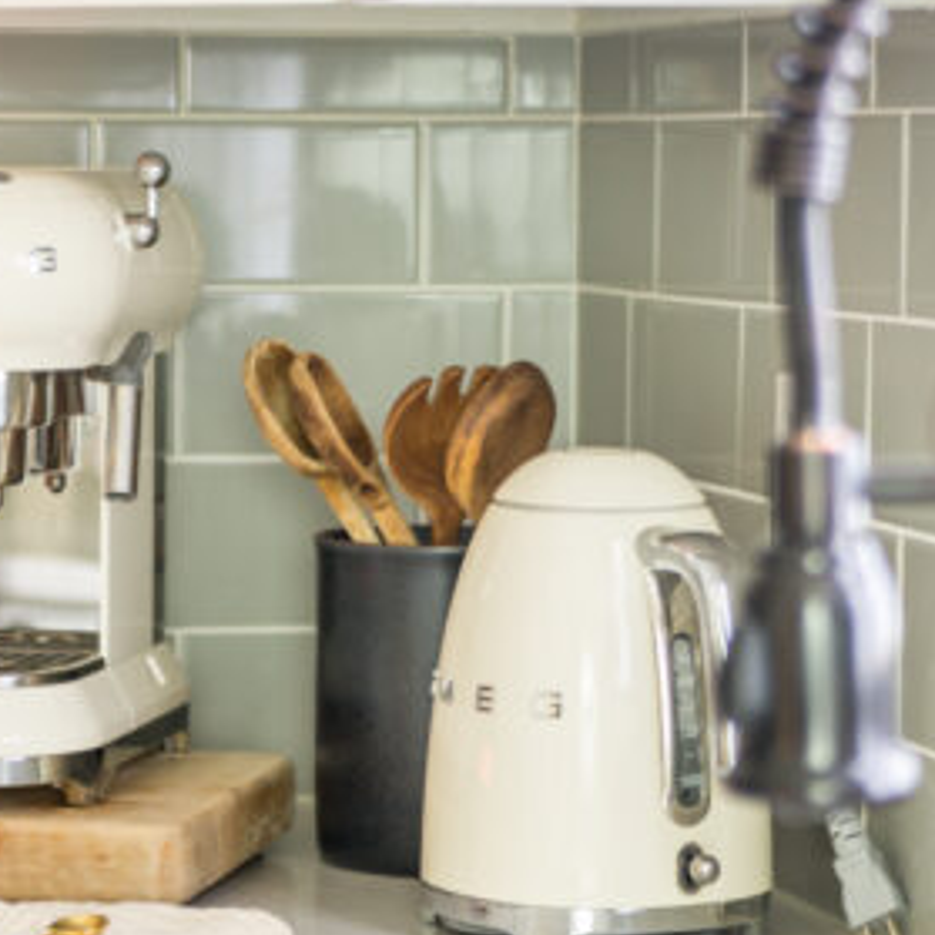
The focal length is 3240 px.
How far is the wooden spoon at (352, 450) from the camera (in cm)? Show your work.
Edge pixels: (300, 352), (397, 547)
Actual size across the line of sight ≈ 14.0 cm
Size in pixels = √((397 − 300)² + (547 − 352)²) = 218 px
Depth = focal length × actual size ÷ size in pixels = 3240 × 14.0 ÷ 218 = 208.1 cm
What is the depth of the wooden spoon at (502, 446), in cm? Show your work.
Edge pixels: (545, 375), (446, 483)
Actual size across the line of sight ≈ 9.1 cm
Size in pixels = √((545 − 446)² + (483 − 375)²) = 147 px
Depth = focal length × actual size ÷ size in pixels = 3240 × 9.1 ÷ 147 = 200.6 cm
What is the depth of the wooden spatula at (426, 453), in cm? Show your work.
Edge pixels: (462, 367), (431, 542)
Actual size across the line of sight ≈ 11.3 cm
Size in pixels = √((462 − 431)² + (542 − 367)²) = 178 px
Depth = focal length × actual size ÷ size in pixels = 3240 × 11.3 ÷ 178 = 205.7 cm
